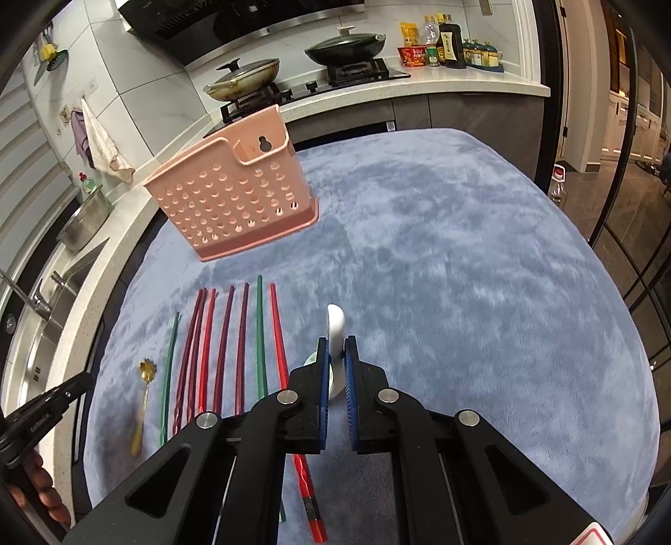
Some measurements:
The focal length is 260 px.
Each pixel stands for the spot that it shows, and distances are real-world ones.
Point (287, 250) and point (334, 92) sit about 667 millimeters from each other.
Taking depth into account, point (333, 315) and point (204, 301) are 223 millimeters apart.
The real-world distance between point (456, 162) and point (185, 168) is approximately 352 millimeters.
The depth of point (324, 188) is 355 millimeters.
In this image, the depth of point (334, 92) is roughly 657 millimeters.
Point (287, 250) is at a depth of 295 millimeters.
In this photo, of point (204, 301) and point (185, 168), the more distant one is point (204, 301).
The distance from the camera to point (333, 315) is 121 millimeters.
